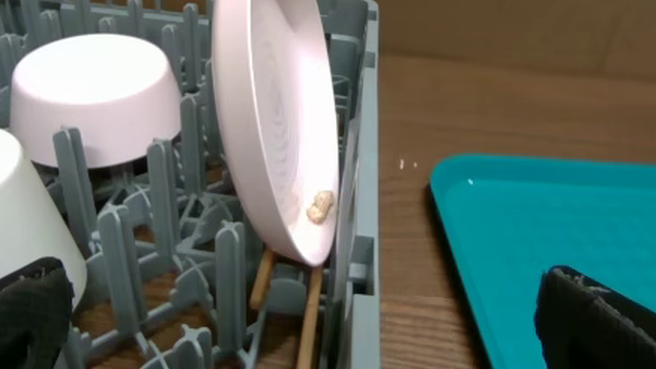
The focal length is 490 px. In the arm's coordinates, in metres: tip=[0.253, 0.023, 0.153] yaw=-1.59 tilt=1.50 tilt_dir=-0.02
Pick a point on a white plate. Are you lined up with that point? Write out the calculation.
White plate: at (269, 53)
Where the gripper would land if lowered vertically: below the picture
Error right in the picture ≈ -0.020 m
Error up in the picture ≈ 0.214 m
Picture right, in the arm's axes = (cos(yaw), sin(yaw)) = (cos(-1.59), sin(-1.59)) = (-0.019, -1.000)
Picture up, in the arm's axes = (-sin(yaw), cos(yaw)) = (1.000, -0.019)
Move = error right × picture right + error up × picture up = -0.020 × (-0.019, -1.000) + 0.214 × (1.000, -0.019) = (0.214, 0.016) m
New position = tip + move = (0.253, 0.023) + (0.214, 0.016) = (0.467, 0.039) m
Distance to move = √(0.214² + 0.016²) = 0.215 m
Lined up (within 0.02 m)? 0.215 ≥ 0.02, so no
